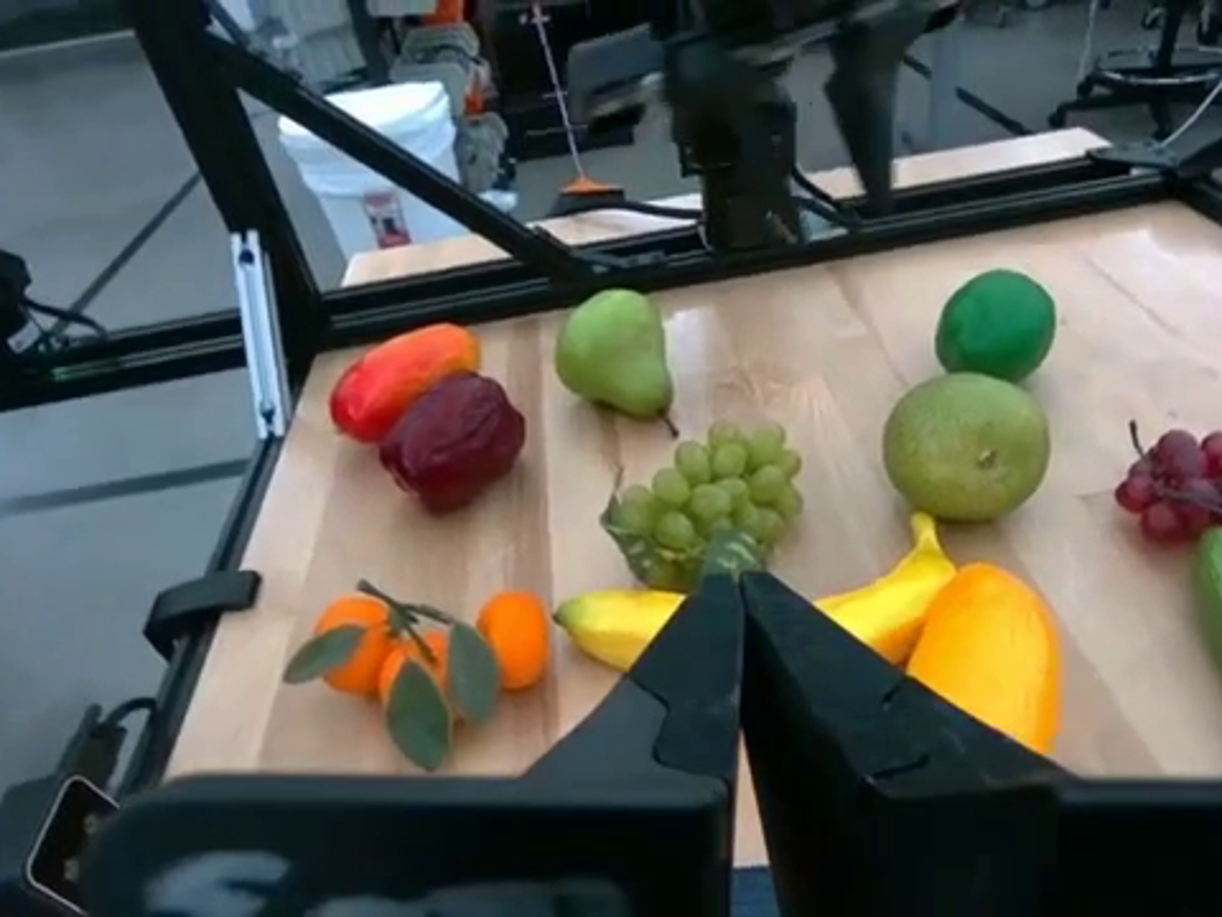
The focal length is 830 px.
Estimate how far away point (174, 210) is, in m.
3.437
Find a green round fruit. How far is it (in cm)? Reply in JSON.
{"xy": [996, 322], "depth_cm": 47.5}
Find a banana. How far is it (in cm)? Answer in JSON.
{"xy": [612, 620], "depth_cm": 37.3}
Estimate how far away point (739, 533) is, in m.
0.394
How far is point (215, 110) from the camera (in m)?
0.540
